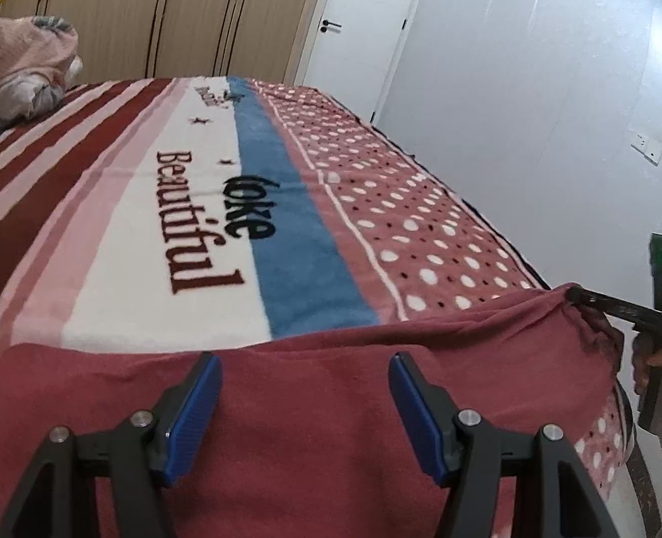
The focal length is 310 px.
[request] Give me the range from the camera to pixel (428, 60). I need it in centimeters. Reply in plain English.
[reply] The depth of pixel (428, 60) is 202.7 cm.
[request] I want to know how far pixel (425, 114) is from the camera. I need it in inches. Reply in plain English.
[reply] Pixel (425, 114) has a depth from the camera of 85.5 in.
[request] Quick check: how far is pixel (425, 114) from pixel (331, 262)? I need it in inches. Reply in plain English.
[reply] The straight-line distance between pixel (425, 114) and pixel (331, 262) is 94.0 in.
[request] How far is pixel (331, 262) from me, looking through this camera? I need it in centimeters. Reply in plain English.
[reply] In this image, the depth of pixel (331, 262) is roughly 27.3 cm.
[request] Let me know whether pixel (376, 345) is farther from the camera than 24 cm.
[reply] No.
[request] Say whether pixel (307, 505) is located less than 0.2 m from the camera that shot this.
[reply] Yes.
